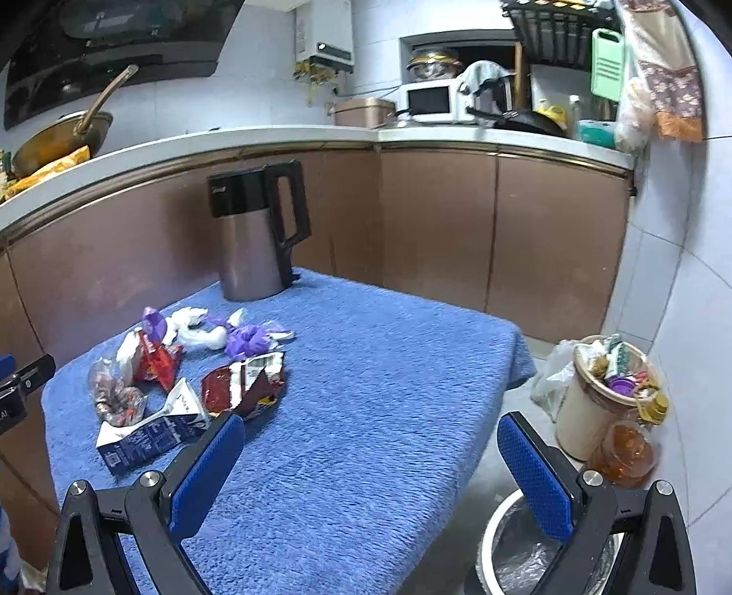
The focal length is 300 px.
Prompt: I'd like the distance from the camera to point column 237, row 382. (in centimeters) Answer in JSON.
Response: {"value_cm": 29.1}

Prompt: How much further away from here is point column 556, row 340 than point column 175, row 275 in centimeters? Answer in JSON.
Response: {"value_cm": 39.4}

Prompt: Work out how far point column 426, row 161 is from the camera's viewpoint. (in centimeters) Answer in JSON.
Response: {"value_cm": 98.9}

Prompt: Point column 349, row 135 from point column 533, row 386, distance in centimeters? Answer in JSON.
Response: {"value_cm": 103.9}

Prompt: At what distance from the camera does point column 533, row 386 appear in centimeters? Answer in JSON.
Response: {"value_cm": 86.7}

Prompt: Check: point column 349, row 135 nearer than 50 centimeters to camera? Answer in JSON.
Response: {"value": false}

